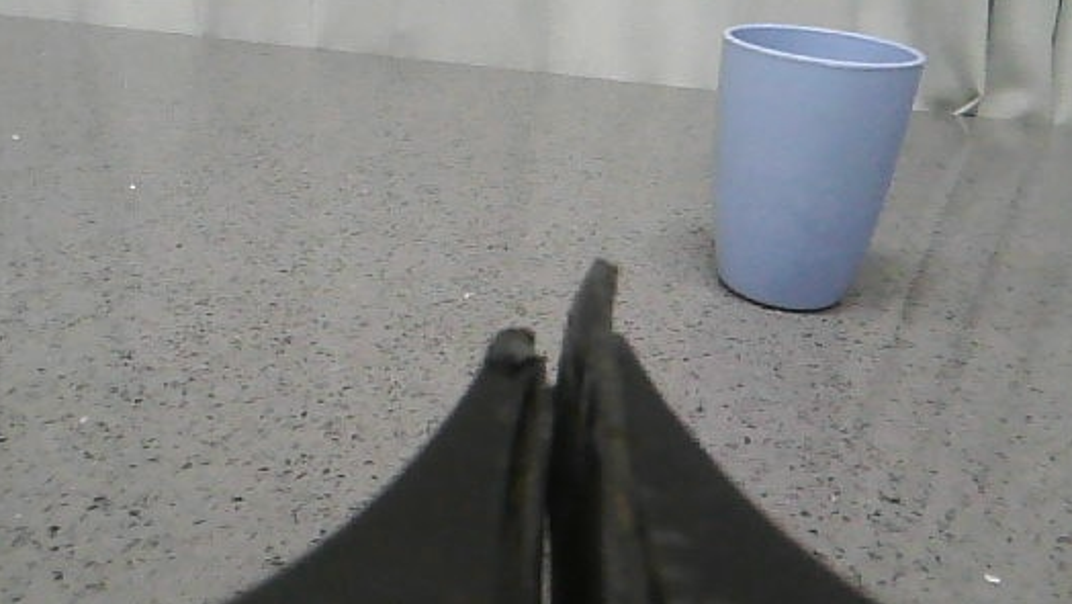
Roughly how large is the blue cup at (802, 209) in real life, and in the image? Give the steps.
Actual span ≈ 12.3 cm
Edges: (789, 309), (826, 29)
Span in the image = sqrt((826 - 789)^2 + (309 - 29)^2) = 282 px
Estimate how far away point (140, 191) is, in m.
0.467
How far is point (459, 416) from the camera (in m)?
0.098
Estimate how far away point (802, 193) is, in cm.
38.4
